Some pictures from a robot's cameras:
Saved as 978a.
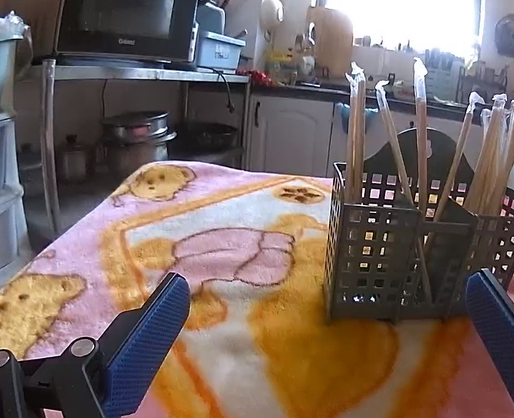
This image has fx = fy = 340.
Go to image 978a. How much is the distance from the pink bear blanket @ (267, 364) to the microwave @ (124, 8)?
About 31.9 in
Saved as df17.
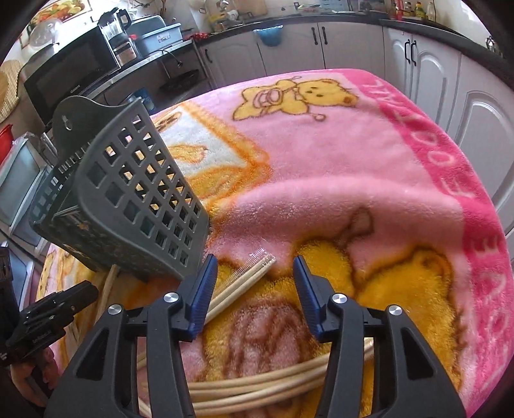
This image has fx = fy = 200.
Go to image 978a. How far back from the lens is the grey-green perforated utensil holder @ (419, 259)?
About 9.7 in
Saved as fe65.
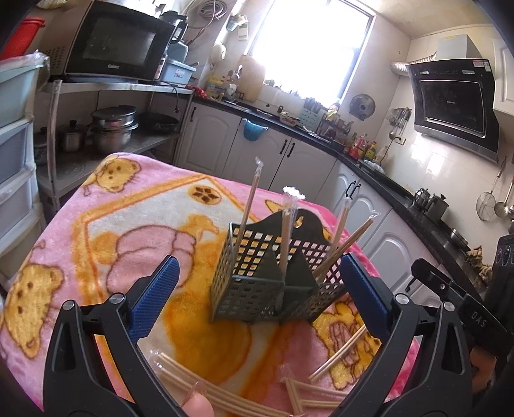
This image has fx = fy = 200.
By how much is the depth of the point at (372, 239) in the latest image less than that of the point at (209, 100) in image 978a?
35.2 in
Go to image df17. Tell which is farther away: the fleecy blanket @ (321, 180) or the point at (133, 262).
The fleecy blanket @ (321, 180)
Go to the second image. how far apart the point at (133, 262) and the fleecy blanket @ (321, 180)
About 6.5 in
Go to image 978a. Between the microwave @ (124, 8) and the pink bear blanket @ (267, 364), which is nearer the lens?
The pink bear blanket
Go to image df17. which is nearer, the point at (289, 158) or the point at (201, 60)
The point at (289, 158)
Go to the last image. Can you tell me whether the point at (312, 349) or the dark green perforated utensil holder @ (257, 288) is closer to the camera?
The dark green perforated utensil holder @ (257, 288)
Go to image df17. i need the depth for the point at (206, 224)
About 6.6 in
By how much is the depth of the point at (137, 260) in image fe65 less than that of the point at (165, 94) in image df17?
32.9 in
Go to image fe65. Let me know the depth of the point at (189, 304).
About 9.5 in
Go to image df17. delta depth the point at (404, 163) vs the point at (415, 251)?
About 1.8 in
